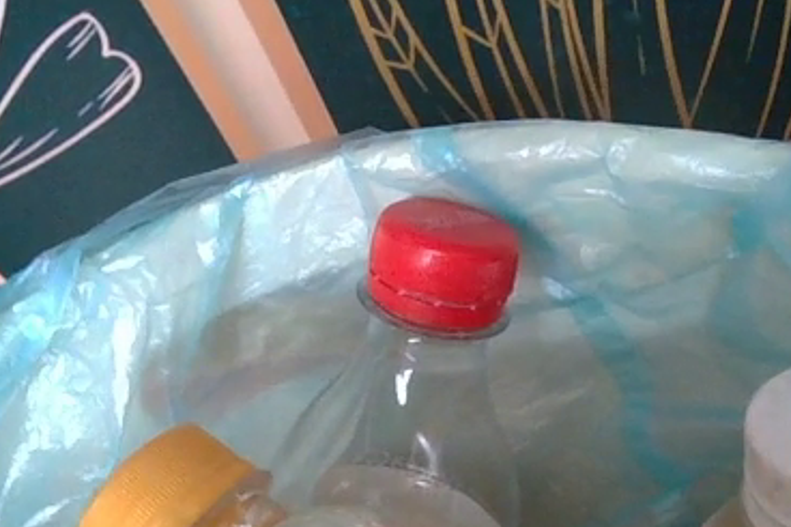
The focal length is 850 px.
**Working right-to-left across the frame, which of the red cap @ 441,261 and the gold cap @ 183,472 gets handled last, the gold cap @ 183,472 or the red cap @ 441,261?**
the gold cap

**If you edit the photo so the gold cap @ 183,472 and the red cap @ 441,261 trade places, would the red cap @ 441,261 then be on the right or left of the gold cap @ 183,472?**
left

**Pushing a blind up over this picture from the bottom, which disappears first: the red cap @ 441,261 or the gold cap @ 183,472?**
the gold cap

